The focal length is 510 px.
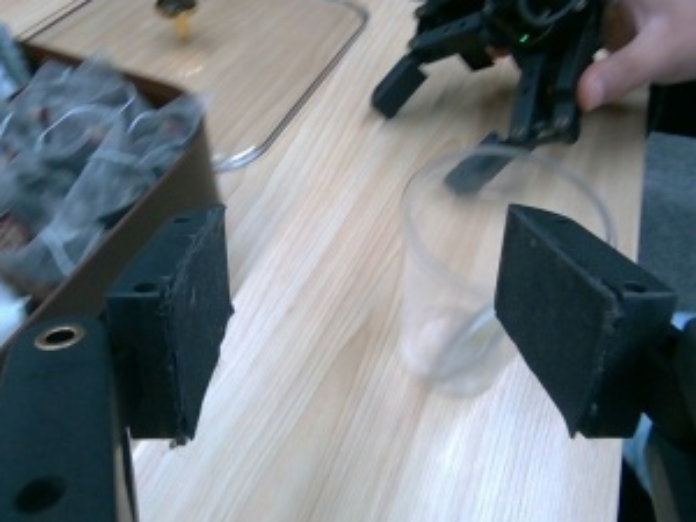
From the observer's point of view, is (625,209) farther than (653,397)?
Yes

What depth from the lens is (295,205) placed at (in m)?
0.297

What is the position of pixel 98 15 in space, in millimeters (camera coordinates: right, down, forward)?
(-217, -214, 426)

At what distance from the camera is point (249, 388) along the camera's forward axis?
0.228 meters

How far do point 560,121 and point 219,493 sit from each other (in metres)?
0.239

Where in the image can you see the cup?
(469, 267)

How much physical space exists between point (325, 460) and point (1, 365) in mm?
128

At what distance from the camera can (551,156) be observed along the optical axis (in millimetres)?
332

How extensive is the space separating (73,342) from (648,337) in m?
0.085

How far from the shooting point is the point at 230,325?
247 mm

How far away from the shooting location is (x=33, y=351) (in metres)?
0.069

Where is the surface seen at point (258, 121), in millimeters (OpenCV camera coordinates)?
(-62, -96, 343)

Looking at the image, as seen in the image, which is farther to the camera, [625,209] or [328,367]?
[625,209]

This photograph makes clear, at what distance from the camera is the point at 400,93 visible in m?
0.338

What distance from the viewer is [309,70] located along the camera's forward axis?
383 millimetres

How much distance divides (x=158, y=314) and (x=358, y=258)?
20.3 centimetres

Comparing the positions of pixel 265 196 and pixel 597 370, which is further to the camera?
pixel 265 196

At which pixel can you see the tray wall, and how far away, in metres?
[151,212], 0.220 metres

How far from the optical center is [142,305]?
0.074m
